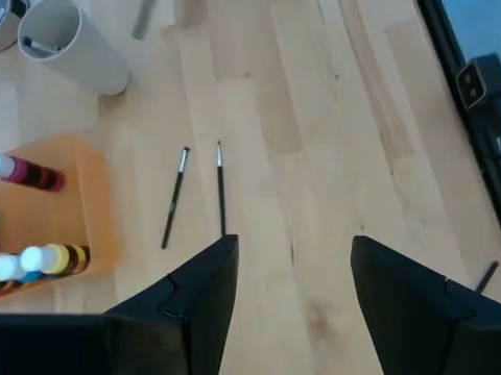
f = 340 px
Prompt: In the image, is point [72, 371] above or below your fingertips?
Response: below

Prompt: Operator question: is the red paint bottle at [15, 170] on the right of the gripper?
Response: no

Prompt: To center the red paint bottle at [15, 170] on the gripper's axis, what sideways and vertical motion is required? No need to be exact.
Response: left 32 cm, then down 6 cm

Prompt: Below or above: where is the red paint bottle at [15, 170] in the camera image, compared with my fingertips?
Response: above

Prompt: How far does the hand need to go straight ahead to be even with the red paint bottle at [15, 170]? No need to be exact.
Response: 30 cm

